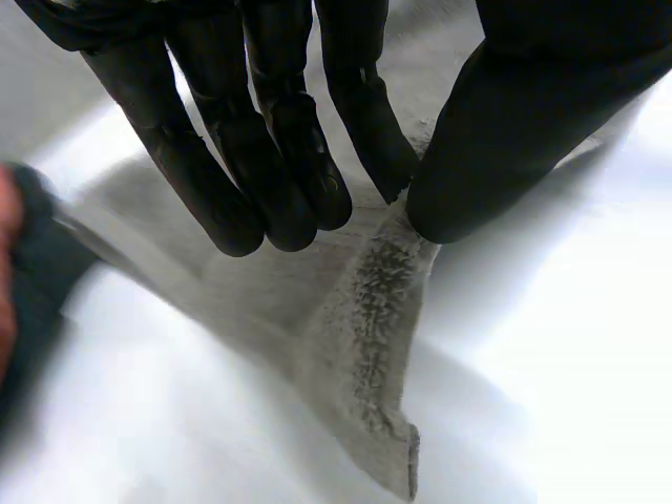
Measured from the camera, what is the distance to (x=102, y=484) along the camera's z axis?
0.225 metres

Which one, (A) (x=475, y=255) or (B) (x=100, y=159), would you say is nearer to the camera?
(A) (x=475, y=255)

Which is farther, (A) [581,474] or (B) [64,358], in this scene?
(B) [64,358]

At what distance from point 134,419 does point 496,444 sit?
7.88 inches

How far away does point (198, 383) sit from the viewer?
24.2 cm

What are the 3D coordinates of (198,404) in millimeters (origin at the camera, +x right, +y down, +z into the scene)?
(-79, 85, 234)

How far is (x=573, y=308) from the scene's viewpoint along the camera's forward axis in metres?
0.209

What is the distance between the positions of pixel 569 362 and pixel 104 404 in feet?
0.876

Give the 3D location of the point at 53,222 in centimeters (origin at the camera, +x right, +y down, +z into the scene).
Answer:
(-25.1, -3.0, 36.1)

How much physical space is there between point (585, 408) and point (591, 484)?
3.1 cm

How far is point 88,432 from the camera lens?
0.248 m

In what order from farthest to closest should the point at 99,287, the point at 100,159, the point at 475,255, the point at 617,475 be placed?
the point at 100,159 → the point at 99,287 → the point at 475,255 → the point at 617,475

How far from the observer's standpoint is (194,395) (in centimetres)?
23.8

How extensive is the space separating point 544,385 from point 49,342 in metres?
0.332

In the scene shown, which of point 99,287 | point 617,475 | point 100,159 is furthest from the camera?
point 100,159

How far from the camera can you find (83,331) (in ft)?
0.987

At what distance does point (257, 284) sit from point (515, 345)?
15.8 centimetres

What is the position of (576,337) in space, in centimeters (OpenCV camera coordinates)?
(11.8, 4.0, 20.1)

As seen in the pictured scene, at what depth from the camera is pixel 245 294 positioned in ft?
0.879

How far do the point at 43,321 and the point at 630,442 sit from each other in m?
0.357

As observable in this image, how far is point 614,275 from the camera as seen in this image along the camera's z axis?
0.700ft

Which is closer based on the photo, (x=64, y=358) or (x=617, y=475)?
(x=617, y=475)

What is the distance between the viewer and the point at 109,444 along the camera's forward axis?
23.8cm
